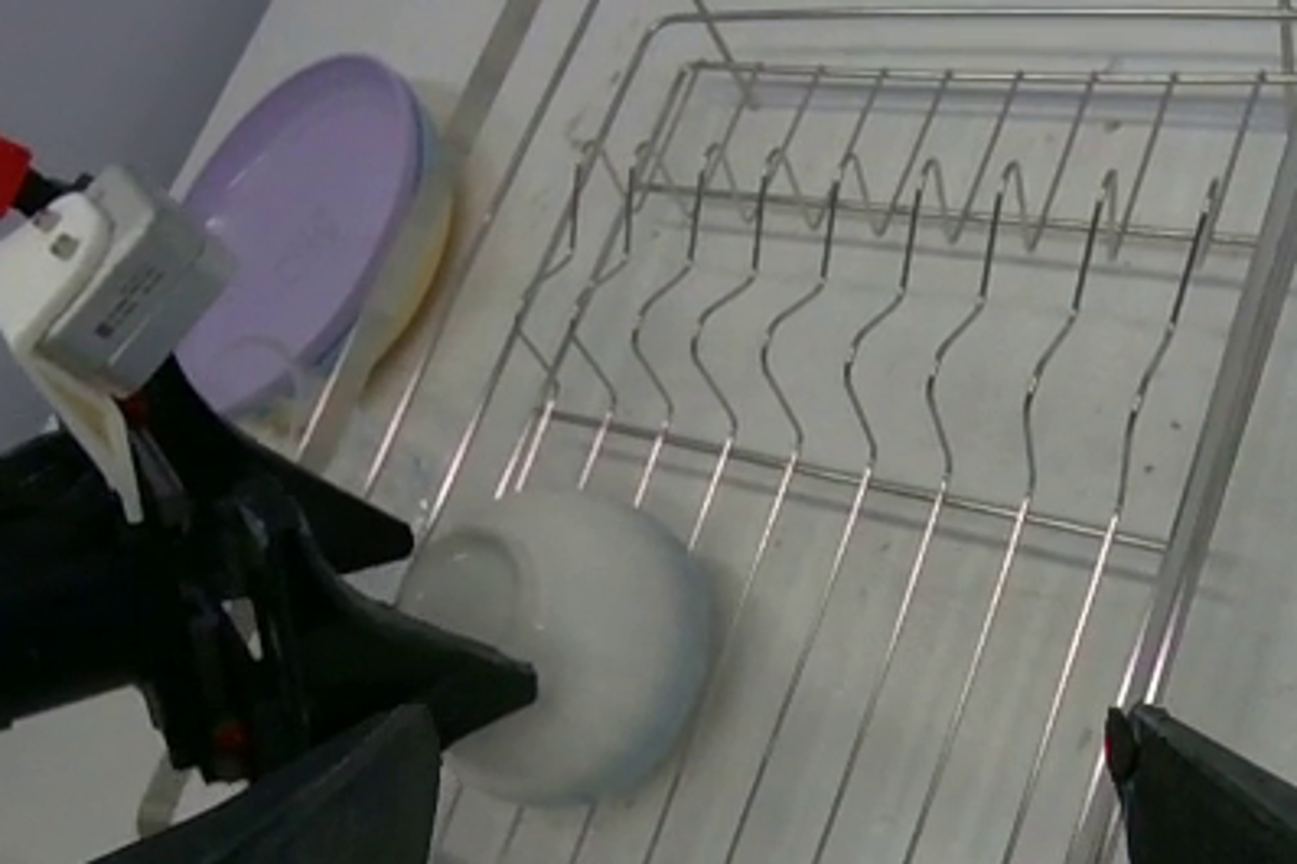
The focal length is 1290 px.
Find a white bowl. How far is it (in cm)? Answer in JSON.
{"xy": [568, 578], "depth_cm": 42.0}
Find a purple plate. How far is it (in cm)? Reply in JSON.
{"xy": [307, 187], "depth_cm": 66.2}
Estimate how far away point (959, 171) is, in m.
0.506
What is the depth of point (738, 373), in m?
0.523
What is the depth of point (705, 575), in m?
0.496
